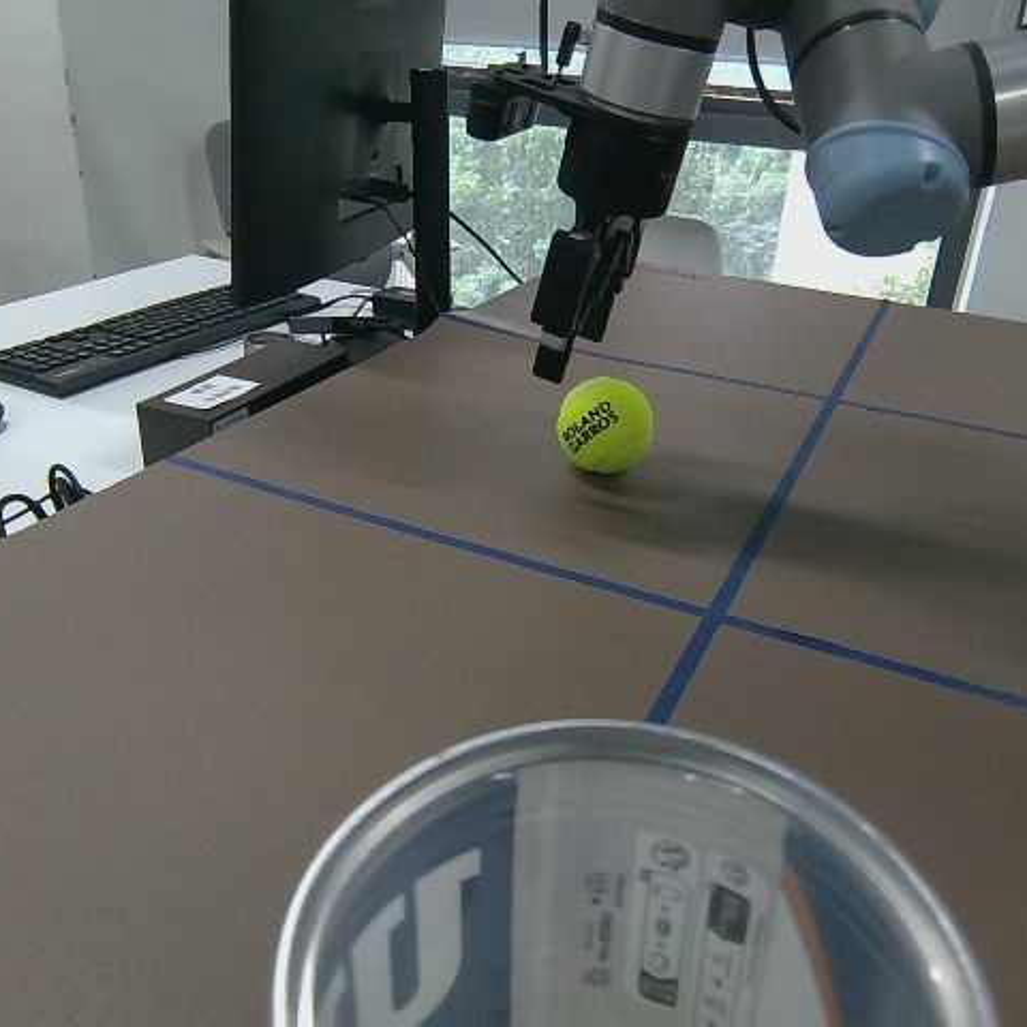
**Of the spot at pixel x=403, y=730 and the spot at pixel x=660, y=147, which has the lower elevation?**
The spot at pixel x=403, y=730.

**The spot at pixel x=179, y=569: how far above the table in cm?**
0.0cm.

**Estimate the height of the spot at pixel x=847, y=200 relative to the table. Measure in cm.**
21.8cm.

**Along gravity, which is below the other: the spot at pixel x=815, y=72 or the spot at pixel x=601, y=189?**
The spot at pixel x=601, y=189.

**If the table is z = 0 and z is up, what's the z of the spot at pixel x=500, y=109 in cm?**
24.3cm.

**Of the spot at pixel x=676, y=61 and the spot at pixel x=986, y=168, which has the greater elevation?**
The spot at pixel x=676, y=61.

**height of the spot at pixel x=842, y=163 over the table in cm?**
23.5cm.

